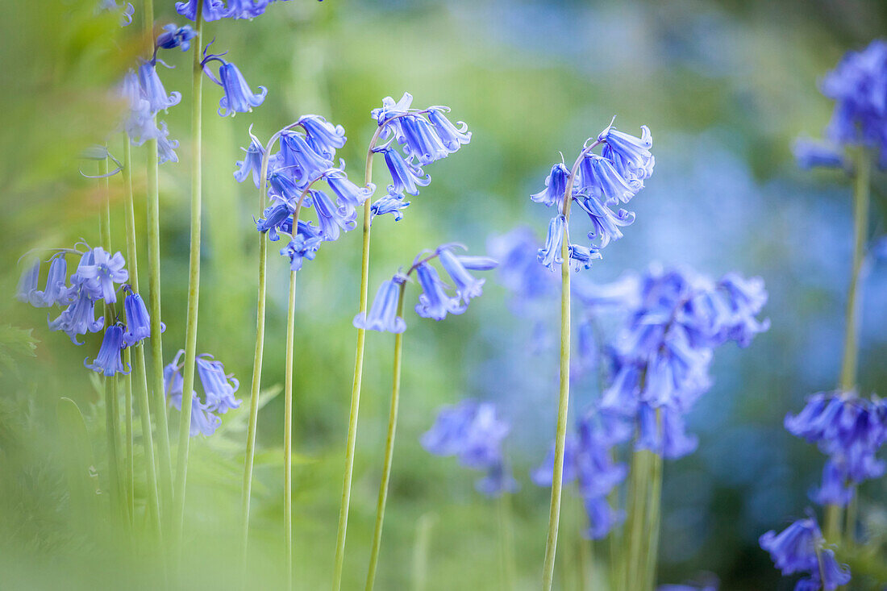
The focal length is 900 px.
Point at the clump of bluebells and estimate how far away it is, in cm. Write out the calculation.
Position in the image: (86, 300)
Edge pixels: (35, 261), (135, 344)
Apparent span = √((135 - 35)² + (344 - 261)²) = 130 px
Physical span ≈ 4.0 cm
Distance from the camera = focal length × physical span / apparent span = 900 × 4.0 / 130 = 27.7 cm
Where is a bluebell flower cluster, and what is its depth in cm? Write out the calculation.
Position in the image: (301, 187)
Edge pixels: (296, 122), (314, 256)
Apparent span = √((314 - 296)² + (256 - 122)²) = 135 px
Physical span ≈ 4.2 cm
Distance from the camera = focal length × physical span / apparent span = 900 × 4.2 / 135 = 28.0 cm
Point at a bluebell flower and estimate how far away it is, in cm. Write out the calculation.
Position in the image: (232, 86)
Edge pixels: (203, 50), (251, 110)
Apparent span = √((251 - 203)² + (110 - 50)²) = 77 px
Physical span ≈ 2.4 cm
Distance from the camera = focal length × physical span / apparent span = 900 × 2.4 / 77 = 28.1 cm
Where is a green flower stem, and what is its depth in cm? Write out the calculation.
Position in the image: (194, 285)
Edge pixels: (176, 543), (198, 6)
Apparent span = √((198 - 176)² + (543 - 6)²) = 537 px
Physical span ≈ 16.4 cm
Distance from the camera = focal length × physical span / apparent span = 900 × 16.4 / 537 = 27.5 cm
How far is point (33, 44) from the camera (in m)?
0.229
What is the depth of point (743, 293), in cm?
36.1
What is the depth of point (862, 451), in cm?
38.1
